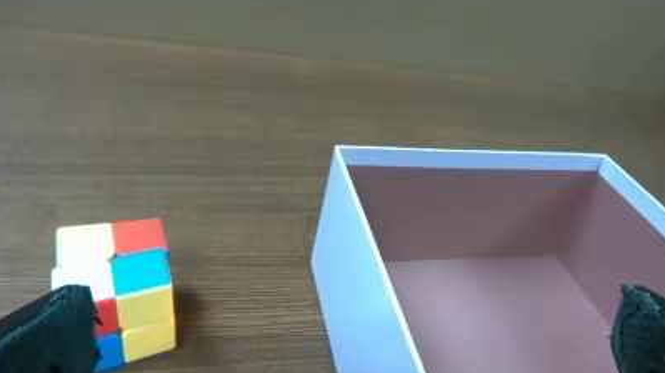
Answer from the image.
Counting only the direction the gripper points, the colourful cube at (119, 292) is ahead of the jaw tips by 4 inches.
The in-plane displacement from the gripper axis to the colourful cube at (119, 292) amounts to 4 inches to the left and 4 inches down.
